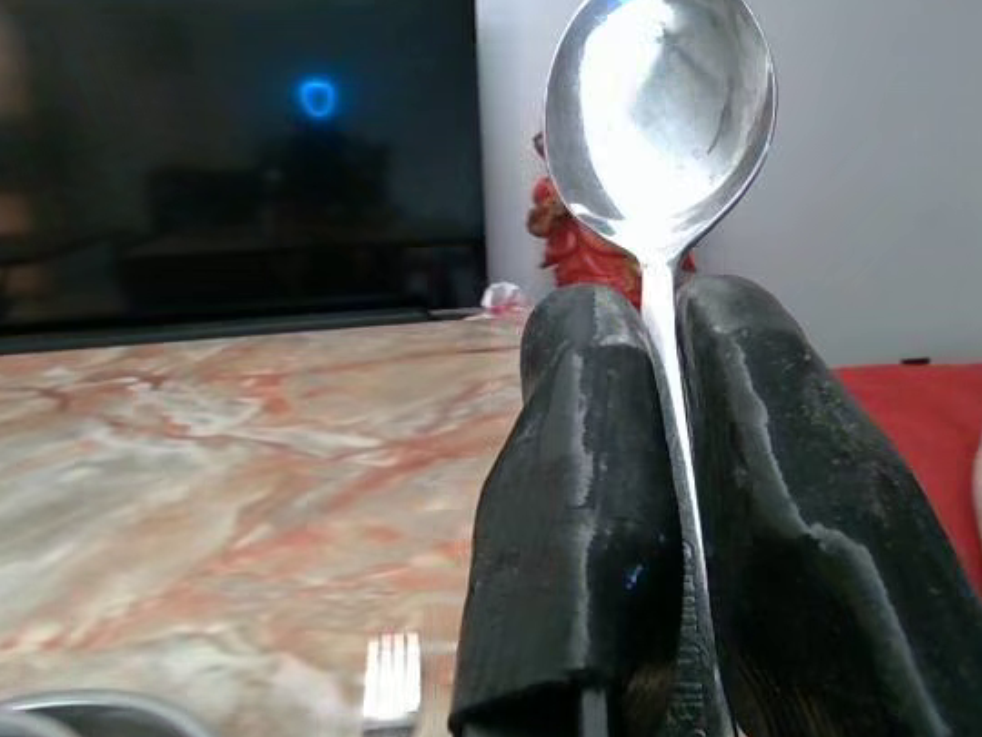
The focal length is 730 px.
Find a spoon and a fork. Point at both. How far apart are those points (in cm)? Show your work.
Spoon: at (661, 99), depth ≈ 12.0 cm
Fork: at (393, 654), depth ≈ 35.3 cm
Gap in the image plane ≈ 21.6 cm
Depth gap = 35.3 − 12.0 = 23.3 cm
Total distance = √(gap in the image plane² + depth gap²) = √(21.6² + 23.3²) = 31.8 cm
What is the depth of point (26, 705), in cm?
27.0
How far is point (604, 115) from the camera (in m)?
0.122
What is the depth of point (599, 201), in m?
0.121
